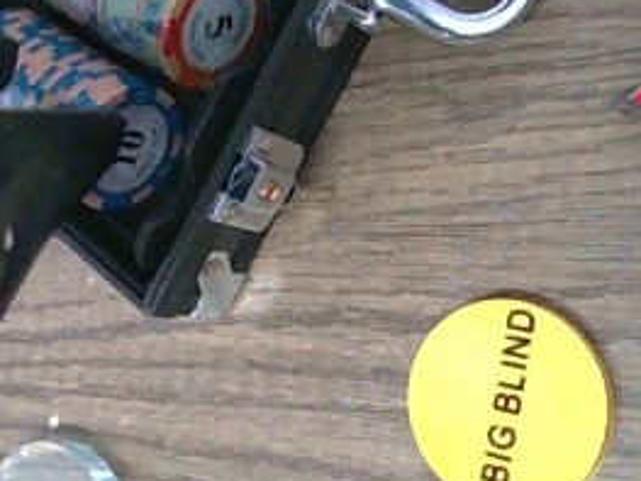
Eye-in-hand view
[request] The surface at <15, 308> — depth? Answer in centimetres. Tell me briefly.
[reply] Close to 32.7 centimeters.
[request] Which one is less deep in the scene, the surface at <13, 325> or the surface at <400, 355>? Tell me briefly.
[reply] Should be the surface at <400, 355>.
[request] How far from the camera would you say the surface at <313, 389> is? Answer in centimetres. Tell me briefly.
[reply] I'd say 25.9 centimeters.
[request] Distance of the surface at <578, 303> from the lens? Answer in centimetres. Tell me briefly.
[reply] The surface at <578, 303> sits about 22.5 centimeters away.
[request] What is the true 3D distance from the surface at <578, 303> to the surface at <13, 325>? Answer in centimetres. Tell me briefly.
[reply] It comes to 19.5 centimeters.
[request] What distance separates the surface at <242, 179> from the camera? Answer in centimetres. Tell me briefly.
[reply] 24.6 centimeters from the camera.
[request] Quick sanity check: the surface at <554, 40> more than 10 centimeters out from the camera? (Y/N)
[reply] Y
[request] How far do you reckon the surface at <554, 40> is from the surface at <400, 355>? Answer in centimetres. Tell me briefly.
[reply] Around 8.6 centimeters.
